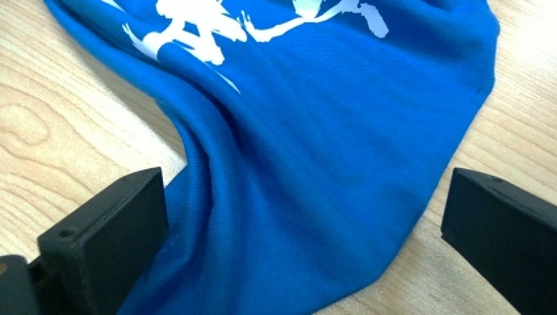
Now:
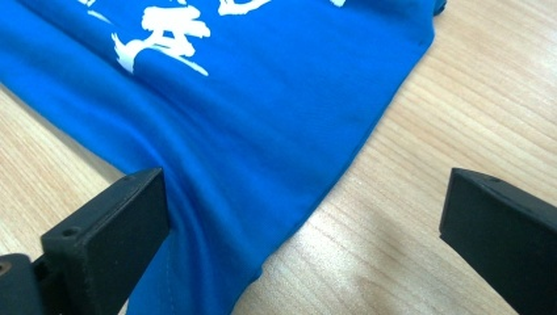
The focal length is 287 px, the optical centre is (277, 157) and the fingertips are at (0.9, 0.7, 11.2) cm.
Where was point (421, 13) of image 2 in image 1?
[479, 54]
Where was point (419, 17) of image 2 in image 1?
[480, 59]
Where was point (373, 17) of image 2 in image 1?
[422, 55]
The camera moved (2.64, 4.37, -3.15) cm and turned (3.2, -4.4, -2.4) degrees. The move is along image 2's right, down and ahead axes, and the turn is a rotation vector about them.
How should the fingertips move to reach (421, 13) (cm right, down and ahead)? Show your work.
Same point in image 1: (479, 54)
Lens distortion: small
Without the rotation = (479, 54) rotated by (-3.2, 4.4, 2.4) degrees = (514, 75)
Shift in x = 514 - 421 = 93 px
Pixels from centre = 514 - 277 = 237 px
Depth = (focal length * move right - pixels from centre * move ahead) / shift = (287 * 2.64 - 237 * (-3.15)) / 93 = (757.68 - (-746.55)) / 93 = 1504.23 / 93 = 16.2 cm
Right of the camera = (x - centre x) * depth / focal length = (421 - 277) * 16.2 / 287 = 8.1 cm
Down from the camera = (y - centre y) * depth / focal length = (13 - 157) * 16.2 / 287 = -8.1 cm
From the fingertips = (right, down, depth) - fingertips = (8.1, -8.1, 16.2) - (0.9, 0.7, 11.2) = (7.2, -8.8, 5.0) cm
Is that point where the fingertips would close? no
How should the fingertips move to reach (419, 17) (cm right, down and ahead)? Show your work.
Same point in image 1: (480, 59)
Lens distortion: small
Without the rotation = (480, 59) rotated by (-3.2, 4.4, 2.4) degrees = (515, 81)
Shift in x = 515 - 419 = 96 px
Pixels from centre = 515 - 277 = 238 px
Depth = (focal length * move right - pixels from centre * move ahead) / shift = (287 * 2.64 - 238 * (-3.15)) / 96 = (757.68 - (-749.7)) / 96 = 1507.38 / 96 = 15.7 cm
Right of the camera = (x - centre x) * depth / focal length = (419 - 277) * 15.7 / 287 = 7.8 cm
Down from the camera = (y - centre y) * depth / focal length = (17 - 157) * 15.7 / 287 = -7.7 cm
From the fingertips = (right, down, depth) - fingertips = (7.8, -7.7, 15.7) - (0.9, 0.7, 11.2) = (6.9, -8.4, 4.5) cm
Is that point where the fingertips would close? no
